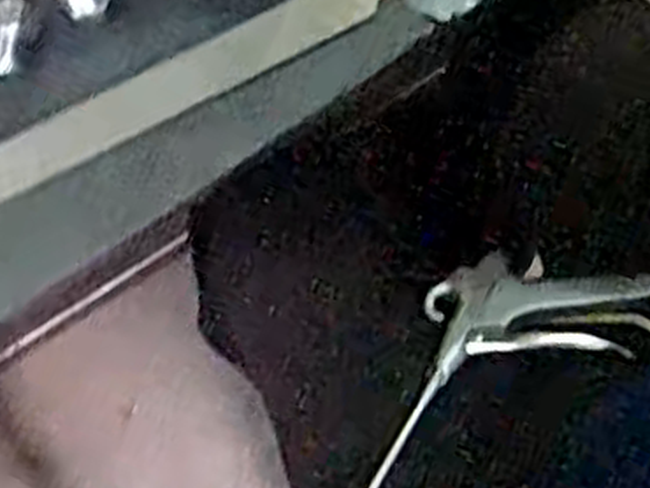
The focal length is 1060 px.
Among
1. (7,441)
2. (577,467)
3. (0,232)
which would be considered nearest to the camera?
(0,232)

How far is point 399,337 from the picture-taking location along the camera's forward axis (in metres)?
0.605

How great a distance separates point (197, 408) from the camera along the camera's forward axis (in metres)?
1.032

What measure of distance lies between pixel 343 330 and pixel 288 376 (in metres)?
0.040

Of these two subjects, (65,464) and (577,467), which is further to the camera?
(65,464)

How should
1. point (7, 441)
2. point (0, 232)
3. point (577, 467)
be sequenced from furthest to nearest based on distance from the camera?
point (7, 441) → point (577, 467) → point (0, 232)

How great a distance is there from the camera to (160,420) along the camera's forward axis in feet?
3.347

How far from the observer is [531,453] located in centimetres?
56.2

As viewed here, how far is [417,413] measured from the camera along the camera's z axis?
577mm

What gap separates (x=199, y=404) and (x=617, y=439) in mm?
553

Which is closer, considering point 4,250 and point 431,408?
point 4,250

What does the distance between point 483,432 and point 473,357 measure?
0.040 m

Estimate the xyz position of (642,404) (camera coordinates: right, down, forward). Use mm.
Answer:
(162, 82, 555)

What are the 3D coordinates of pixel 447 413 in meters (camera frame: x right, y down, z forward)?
(0.065, 0.090, 0.576)

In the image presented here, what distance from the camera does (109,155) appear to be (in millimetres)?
468

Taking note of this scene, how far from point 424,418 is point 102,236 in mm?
208

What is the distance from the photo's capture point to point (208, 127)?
47.3 cm

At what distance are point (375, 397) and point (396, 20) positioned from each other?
0.724 feet

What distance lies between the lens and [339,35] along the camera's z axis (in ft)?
1.571

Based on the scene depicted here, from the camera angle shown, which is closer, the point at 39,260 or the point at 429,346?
the point at 39,260

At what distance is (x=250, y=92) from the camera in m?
0.476

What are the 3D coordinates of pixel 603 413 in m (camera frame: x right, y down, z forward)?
(0.144, 0.087, 0.560)

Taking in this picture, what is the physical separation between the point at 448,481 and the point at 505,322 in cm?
9.1
